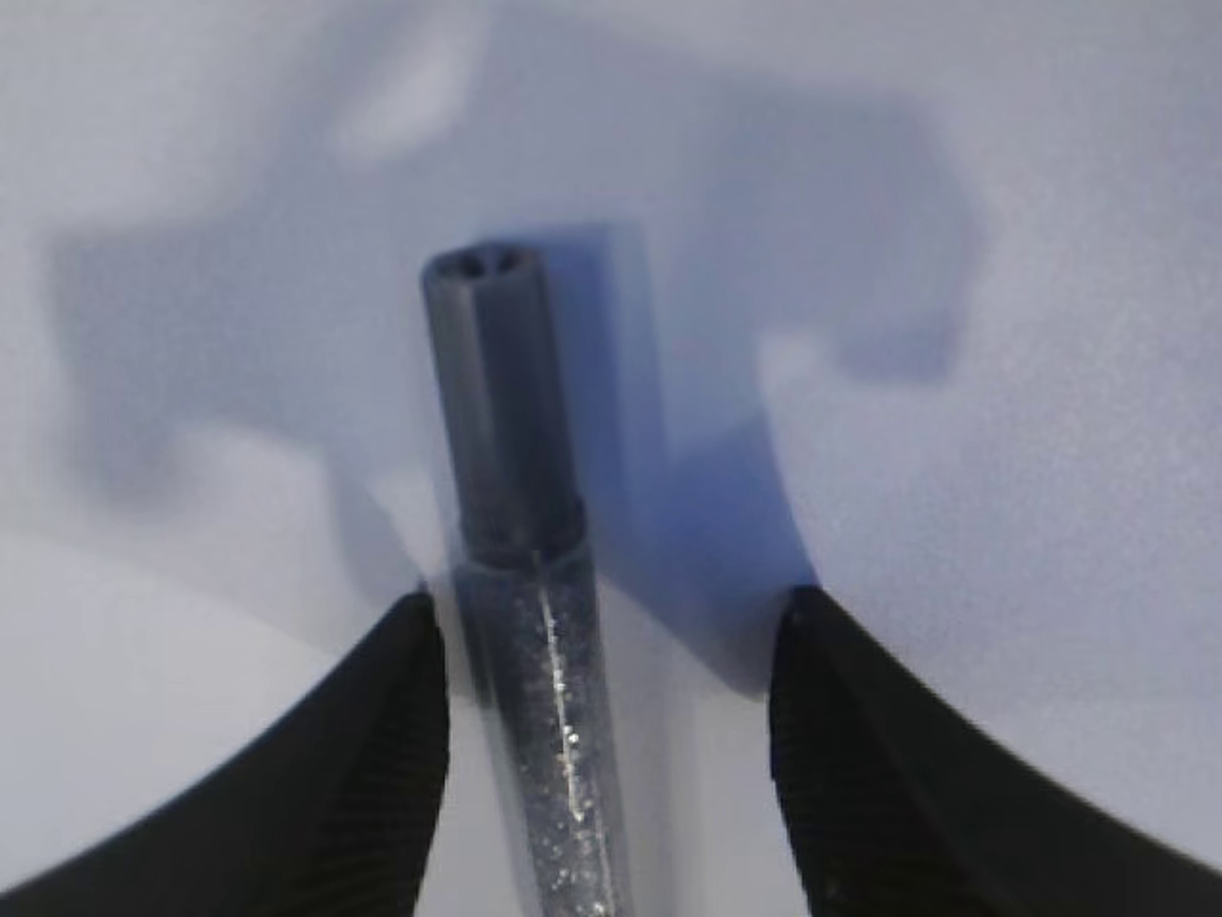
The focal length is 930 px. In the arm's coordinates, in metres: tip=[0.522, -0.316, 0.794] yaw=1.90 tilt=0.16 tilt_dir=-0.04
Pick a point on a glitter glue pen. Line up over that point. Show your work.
Glitter glue pen: pixel (526, 652)
Spot straight below the gripper: (606, 618)
Error right in the image ≈ -0.008 m
Error up in the image ≈ 0.006 m, ignoring height (the point only appears below the landing spot because of the viewpoint)
Image right, in the arm's axes = (cos(yaw), sin(yaw)) = (cos(1.90), sin(1.90)) = (-0.323, 0.946)
Image up, in the arm's axes = (-sin(yaw), cos(yaw)) = (-0.946, -0.323)
Move = error right · image right + error up · image up = -0.008 · (-0.323, 0.946) + 0.006 · (-0.946, -0.323) = (-0.003, -0.010) m
Target = tip + move = (0.522, -0.316) + (-0.003, -0.010) = (0.519, -0.326) m
Distance to move = √((-0.003)² + (-0.010)²) = 0.010 m
Already lined up (within 0.02 m)? 0.010 < 0.02, so yes
